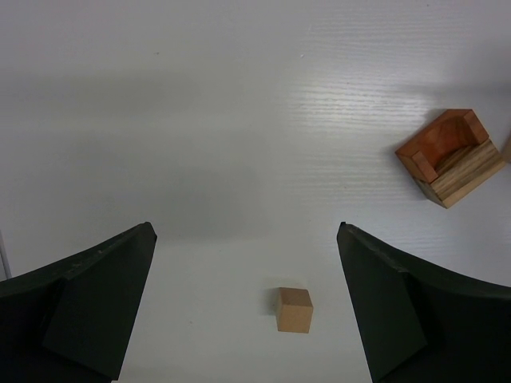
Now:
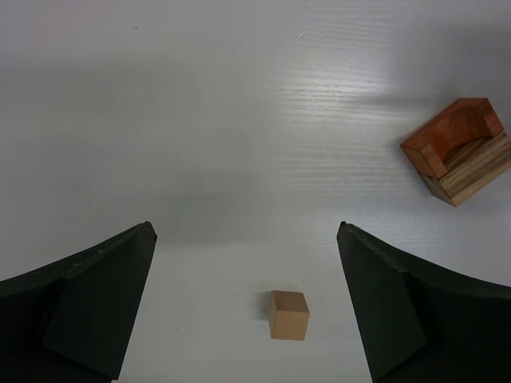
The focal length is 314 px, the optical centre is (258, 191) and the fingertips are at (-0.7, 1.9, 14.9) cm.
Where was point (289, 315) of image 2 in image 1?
[294, 309]
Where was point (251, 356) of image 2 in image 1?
[259, 349]
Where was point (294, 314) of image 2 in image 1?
[298, 308]
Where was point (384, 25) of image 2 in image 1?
[376, 45]
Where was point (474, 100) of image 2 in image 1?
[461, 111]
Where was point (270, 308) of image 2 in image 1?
[277, 303]
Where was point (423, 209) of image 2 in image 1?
[417, 211]
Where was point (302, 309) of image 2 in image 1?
[306, 304]
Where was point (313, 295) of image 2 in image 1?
[317, 292]
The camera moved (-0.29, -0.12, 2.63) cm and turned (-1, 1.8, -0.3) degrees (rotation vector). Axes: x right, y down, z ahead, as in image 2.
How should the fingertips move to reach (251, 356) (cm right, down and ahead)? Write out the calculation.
Same point in image 1: (259, 349)
Lens distortion: small
With the camera's turn undone = (259, 349) rotated by (1, -1.8, 0.3) degrees = (248, 342)
Shift in y = 342 - 356 = -14 px
Pixels from centre = 342 - 191 = 151 px
Depth = (focal length × move down - pixels from centre × move ahead) / shift = (314 × (-0.12) - 151 × 2.63) / (-14) = (-37.68 - 397.13) / (-14) = -434.81 / (-14) = 31.1 cm
Right of the camera = (x - centre x) × depth / focal length = (251 - 258) × 31.1 / 314 = -0.7 cm
Down from the camera = (y - centre y) × depth / focal length = (356 - 191) × 31.1 / 314 = 16.3 cm
From the fingertips = (right, down, depth) - fingertips = (-0.7, 16.3, 31.1) - (-0.7, 1.9, 14.9) = (0.0, 14.4, 16.2) cm
Would closing now pinch that exact spot? no
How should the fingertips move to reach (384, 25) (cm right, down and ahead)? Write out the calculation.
Same point in image 1: (376, 45)
Lens distortion: small
With the camera's turn undone = (376, 45) rotated by (1, -1.8, 0.3) degrees = (367, 41)
Shift in x = 367 - 384 = -17 px
Pixels from centre = 367 - 258 = 109 px
Depth = (focal length × move right - pixels from centre × move ahead) / shift = (314 × (-0.29) - 109 × 2.63) / (-17) = (-91.06 - 286.67) / (-17) = -377.73 / (-17) = 22.2 cm
Right of the camera ≈ 9.0 cm
Down from the camera ≈ -12.0 cm
From the fingertips = (right, down, depth) - fingertips = (9.0, -12.0, 22.2) - (-0.7, 1.9, 14.9) = (9.7, -13.9, 7.3) cm
Would closing now pinch that exact spot? no
